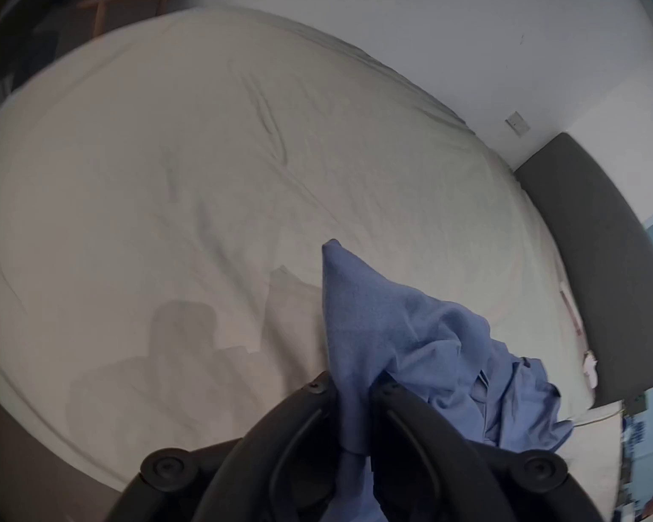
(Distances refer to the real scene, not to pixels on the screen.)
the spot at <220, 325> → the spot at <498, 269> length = 0.48 meters
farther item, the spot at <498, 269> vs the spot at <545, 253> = the spot at <545, 253>
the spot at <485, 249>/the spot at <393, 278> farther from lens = the spot at <485, 249>
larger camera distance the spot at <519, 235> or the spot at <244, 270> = the spot at <519, 235>
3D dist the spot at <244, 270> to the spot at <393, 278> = 0.16 meters
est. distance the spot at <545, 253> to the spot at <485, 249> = 0.61 meters
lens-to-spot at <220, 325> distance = 0.17 meters
